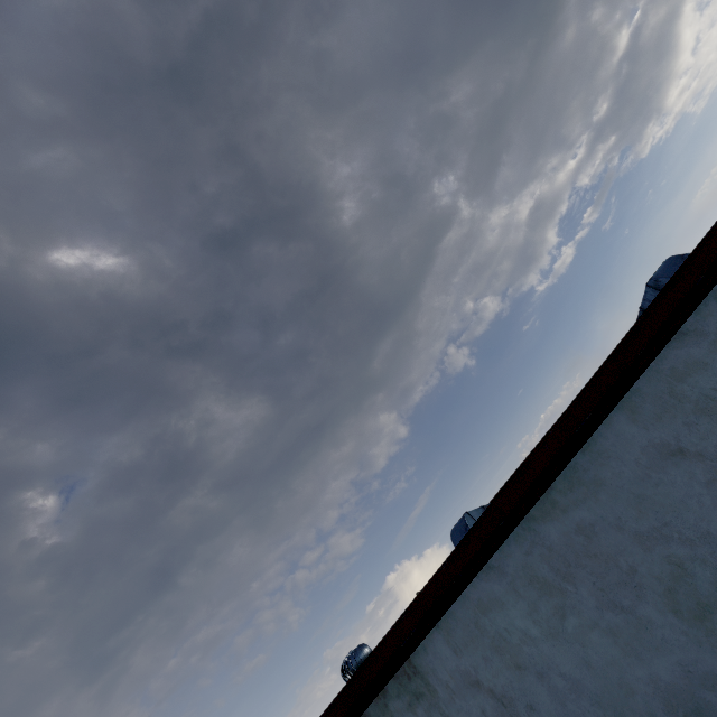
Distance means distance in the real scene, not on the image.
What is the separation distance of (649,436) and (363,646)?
578 cm

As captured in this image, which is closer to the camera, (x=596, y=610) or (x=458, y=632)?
(x=596, y=610)

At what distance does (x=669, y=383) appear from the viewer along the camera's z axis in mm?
2805

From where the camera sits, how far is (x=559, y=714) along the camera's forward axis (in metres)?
2.70

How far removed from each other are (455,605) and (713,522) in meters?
2.07

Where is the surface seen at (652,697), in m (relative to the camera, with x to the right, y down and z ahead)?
(2.02, 2.33, 2.46)

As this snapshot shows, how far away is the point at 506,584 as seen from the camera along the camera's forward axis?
3074 millimetres

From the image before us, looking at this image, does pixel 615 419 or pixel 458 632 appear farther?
pixel 458 632

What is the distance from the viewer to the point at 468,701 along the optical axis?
3025 millimetres

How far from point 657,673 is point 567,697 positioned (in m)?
0.65

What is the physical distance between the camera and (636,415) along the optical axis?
2.87 m

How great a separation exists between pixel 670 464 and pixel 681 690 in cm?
147

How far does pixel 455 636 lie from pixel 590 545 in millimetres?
1444

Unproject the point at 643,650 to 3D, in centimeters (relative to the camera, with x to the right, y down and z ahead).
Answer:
(202, 207, 254)

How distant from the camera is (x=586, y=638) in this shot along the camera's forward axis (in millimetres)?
2719

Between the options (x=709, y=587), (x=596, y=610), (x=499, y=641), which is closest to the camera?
(x=709, y=587)

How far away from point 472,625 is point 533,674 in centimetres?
52

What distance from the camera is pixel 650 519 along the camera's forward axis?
2.68 m

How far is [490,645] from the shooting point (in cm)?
304

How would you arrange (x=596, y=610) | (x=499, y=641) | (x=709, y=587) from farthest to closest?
(x=499, y=641), (x=596, y=610), (x=709, y=587)

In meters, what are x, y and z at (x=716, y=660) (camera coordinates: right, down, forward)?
(2.35, 1.98, 2.35)

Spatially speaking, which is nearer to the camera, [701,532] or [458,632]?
[701,532]

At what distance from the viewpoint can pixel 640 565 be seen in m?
2.65
